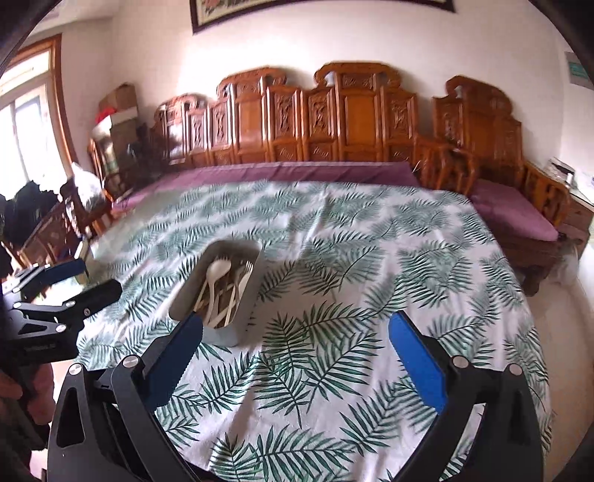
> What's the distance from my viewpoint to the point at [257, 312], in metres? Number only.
0.372
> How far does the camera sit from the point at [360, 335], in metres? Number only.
0.316
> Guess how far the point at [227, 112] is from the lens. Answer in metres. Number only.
1.334
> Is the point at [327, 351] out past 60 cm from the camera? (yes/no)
No
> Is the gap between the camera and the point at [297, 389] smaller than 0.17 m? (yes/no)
No
